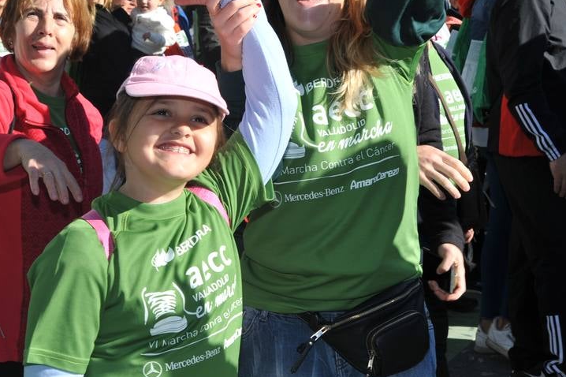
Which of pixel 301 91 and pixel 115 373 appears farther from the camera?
pixel 301 91

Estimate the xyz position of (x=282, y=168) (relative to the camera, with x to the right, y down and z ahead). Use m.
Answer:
(0.00, -0.05, 2.50)

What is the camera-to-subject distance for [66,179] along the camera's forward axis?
2.71 meters

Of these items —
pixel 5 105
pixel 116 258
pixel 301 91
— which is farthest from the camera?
pixel 5 105

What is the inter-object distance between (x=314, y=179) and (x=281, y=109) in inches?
7.8

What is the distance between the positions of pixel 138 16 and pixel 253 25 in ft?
13.0

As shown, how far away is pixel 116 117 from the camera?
2.31 m

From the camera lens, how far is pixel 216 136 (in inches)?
91.1

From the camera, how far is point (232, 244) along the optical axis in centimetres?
235

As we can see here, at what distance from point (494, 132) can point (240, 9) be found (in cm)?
265

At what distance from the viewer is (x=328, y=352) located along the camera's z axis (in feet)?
8.29

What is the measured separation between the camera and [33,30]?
10.6ft

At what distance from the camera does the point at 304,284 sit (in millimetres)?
2516

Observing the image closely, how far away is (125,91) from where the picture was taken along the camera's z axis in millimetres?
2238

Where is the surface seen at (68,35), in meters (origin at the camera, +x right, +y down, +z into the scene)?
(-0.66, -0.47, 3.30)

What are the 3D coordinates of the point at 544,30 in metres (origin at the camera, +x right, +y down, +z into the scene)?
(1.10, -0.67, 4.48)

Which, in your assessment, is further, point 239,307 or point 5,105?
point 5,105

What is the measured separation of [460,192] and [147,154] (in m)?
1.08

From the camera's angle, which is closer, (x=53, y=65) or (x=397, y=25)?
(x=397, y=25)

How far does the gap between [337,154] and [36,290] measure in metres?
0.77

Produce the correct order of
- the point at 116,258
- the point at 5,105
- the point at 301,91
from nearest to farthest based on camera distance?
the point at 116,258
the point at 301,91
the point at 5,105

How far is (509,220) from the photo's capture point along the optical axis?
17.9 feet

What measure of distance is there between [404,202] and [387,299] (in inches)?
9.2
